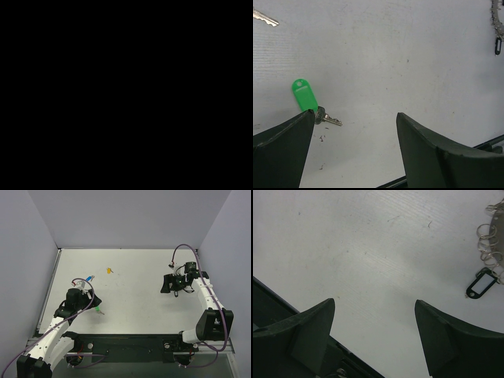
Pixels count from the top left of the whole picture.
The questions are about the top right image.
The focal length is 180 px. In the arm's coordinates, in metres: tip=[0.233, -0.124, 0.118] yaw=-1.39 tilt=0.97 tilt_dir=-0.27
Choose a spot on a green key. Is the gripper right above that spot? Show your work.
Green key: at (304, 95)
Spot straight below the gripper: (317, 104)
Error right in the picture ~ -0.016 m
Error up in the picture ~ 0.013 m
Picture right, in the arm's axes = (cos(yaw), sin(yaw)) = (cos(-1.39), sin(-1.39)) = (0.180, -0.984)
Picture up, in the arm's axes = (-sin(yaw), cos(yaw)) = (0.984, 0.180)
Move = error right * picture right + error up * picture up = -0.016 * (0.180, -0.984) + 0.013 * (0.984, 0.180) = (0.010, 0.018) m
Target = tip + move = (0.233, -0.124) + (0.010, 0.018) = (0.243, -0.106) m
Length of the move = sqrt(0.010**2 + 0.018**2) = 0.021 m
Lined up (within 0.02 m)? 0.021 >= 0.02, so no
